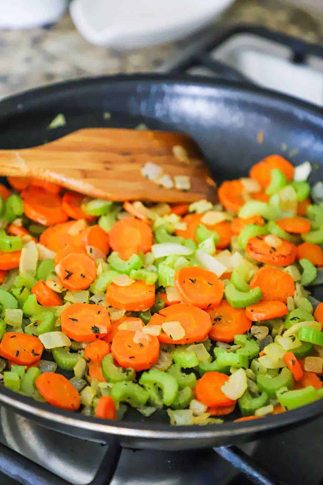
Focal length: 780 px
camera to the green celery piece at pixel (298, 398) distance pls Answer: 15.3 inches.
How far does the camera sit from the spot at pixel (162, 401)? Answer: 15.9 inches.
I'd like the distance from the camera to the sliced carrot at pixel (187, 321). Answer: 17.2 inches.
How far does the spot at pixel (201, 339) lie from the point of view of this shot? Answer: 17.2 inches.
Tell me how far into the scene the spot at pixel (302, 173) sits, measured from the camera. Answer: 20.8 inches.
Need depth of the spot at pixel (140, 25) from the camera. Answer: 23.1 inches.
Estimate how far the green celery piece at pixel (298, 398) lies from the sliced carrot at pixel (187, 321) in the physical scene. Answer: 3.1 inches.
